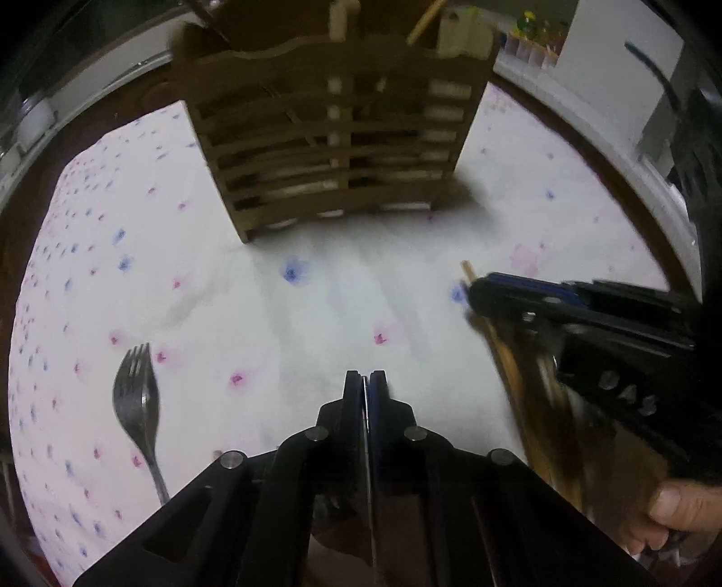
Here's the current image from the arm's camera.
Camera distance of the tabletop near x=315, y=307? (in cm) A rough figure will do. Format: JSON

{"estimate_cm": 14}

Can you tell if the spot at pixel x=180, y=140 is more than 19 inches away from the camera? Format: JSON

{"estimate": false}

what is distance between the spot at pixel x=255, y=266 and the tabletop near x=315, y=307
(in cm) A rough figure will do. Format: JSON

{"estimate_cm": 4}

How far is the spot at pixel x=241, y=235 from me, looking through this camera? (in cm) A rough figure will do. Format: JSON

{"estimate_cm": 15}

